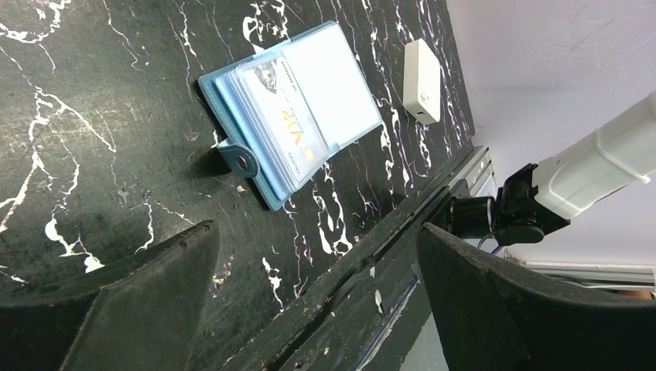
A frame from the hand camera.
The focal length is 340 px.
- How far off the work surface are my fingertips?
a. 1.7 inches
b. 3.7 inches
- b.
